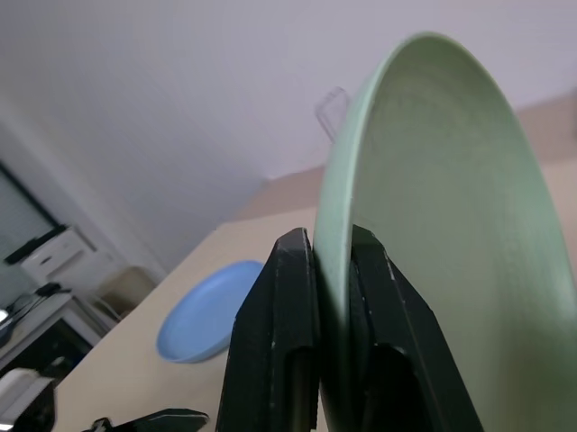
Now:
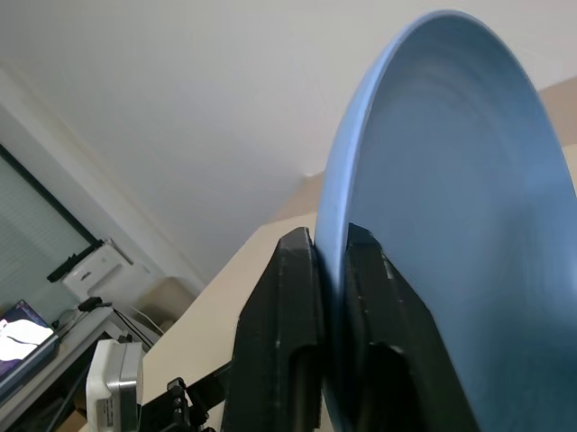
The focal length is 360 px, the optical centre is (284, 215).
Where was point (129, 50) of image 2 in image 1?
[103, 42]
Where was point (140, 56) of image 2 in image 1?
[113, 48]
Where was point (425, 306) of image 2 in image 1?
on the gripper
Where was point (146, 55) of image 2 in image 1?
[120, 48]
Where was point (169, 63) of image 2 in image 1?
[142, 59]
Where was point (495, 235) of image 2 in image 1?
hidden
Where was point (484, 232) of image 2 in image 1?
hidden
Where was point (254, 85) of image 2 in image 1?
[225, 90]
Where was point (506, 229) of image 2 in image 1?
hidden
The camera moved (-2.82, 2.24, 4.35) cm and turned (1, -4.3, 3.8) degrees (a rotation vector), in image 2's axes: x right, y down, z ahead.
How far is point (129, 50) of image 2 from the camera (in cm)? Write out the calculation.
Match in image 1: (103, 42)
Lens distortion: small
Without the rotation = (103, 42) rotated by (-1, 4.3, -3.8) degrees = (127, 66)
Disparity in y = 66 - 50 = 16 px
Pixels from centre = 66 - 215 = -149 px
Depth = (focal length * move down - pixels from centre * move ahead) / disparity = (360 * 2.24 - (-149) * 4.35) / 16 = (806.4 - (-648.15)) / 16 = 1454.55 / 16 = 90.9 cm
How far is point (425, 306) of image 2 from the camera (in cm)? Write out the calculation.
Match in image 1: it moves with the camera, so can't triangulate
Depth by eye: about 6.5 cm
